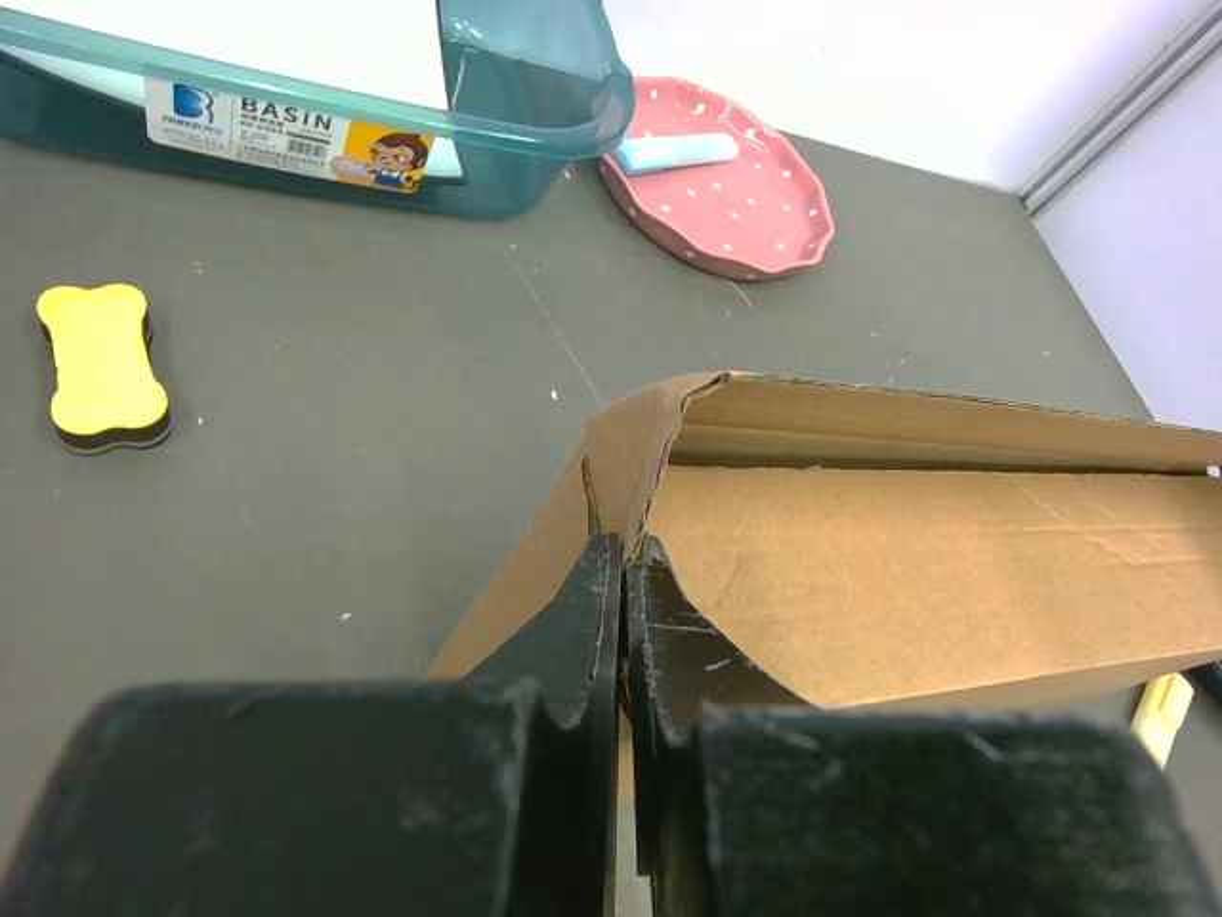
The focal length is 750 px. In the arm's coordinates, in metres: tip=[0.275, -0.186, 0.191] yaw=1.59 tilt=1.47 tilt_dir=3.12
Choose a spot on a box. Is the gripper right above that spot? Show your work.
Box: at (892, 545)
Going straight down, the gripper lands at: (625, 556)
Offset right in the image ~ 0.075 m
Offset up in the image ~ 0.021 m
Image right, in the arm's axes = (cos(yaw), sin(yaw)) = (cos(1.59), sin(1.59)) = (-0.019, 1.000)
Image up, in the arm's axes = (-sin(yaw), cos(yaw)) = (-1.000, -0.019)
Move = offset right * image right + offset up * image up = 0.075 * (-0.019, 1.000) + 0.021 * (-1.000, -0.019) = (-0.022, 0.075) m
Goal = tip + move = (0.275, -0.186) + (-0.022, 0.075) = (0.253, -0.111) m
Length of the move = sqrt((-0.022)**2 + 0.075**2) = 0.078 m
Lined up (within 0.02 m)? 0.078 >= 0.02, so no
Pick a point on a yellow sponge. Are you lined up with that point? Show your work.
Yellow sponge: at (107, 402)
Going straight down, the gripper lands at: (625, 556)
Offset right in the image ~ -0.149 m
Offset up in the image ~ 0.109 m
Image right, in the arm's axes = (cos(yaw), sin(yaw)) = (cos(1.59), sin(1.59)) = (-0.019, 1.000)
Image up, in the arm's axes = (-sin(yaw), cos(yaw)) = (-1.000, -0.019)
Move = offset right * image right + offset up * image up = -0.149 * (-0.019, 1.000) + 0.109 * (-1.000, -0.019) = (-0.106, -0.151) m
Goal = tip + move = (0.275, -0.186) + (-0.106, -0.151) = (0.169, -0.337) m
Length of the move = sqrt((-0.106)**2 + (-0.151)**2) = 0.184 m
Lined up (within 0.02 m)? 0.184 >= 0.02, so no
